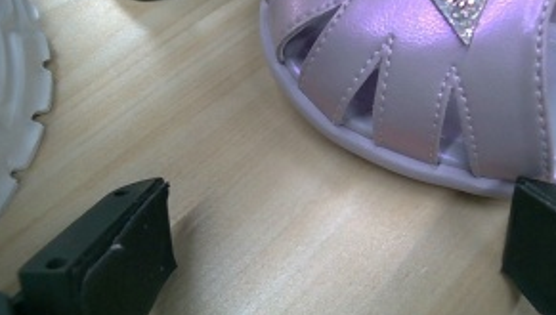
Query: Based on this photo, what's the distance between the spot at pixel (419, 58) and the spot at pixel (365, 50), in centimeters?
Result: ~1.3 cm
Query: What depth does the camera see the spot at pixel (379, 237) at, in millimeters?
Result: ~103 mm
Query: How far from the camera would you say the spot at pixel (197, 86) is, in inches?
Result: ~5.1 in
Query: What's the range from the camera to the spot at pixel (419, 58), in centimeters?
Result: ~9.4 cm
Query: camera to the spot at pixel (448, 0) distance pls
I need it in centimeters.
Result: ~9.1 cm
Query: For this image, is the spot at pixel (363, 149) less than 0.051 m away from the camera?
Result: no
